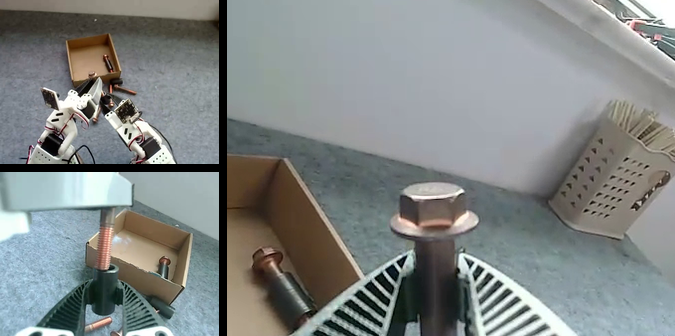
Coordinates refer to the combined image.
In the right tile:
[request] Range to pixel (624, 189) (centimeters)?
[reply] 68 cm
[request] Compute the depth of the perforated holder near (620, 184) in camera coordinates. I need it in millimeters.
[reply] 674 mm
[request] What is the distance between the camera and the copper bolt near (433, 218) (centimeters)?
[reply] 11 cm
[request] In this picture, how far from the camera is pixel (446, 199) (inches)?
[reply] 4 in
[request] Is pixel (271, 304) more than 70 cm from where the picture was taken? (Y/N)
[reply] N
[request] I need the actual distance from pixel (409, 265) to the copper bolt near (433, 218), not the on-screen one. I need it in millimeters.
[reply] 22 mm
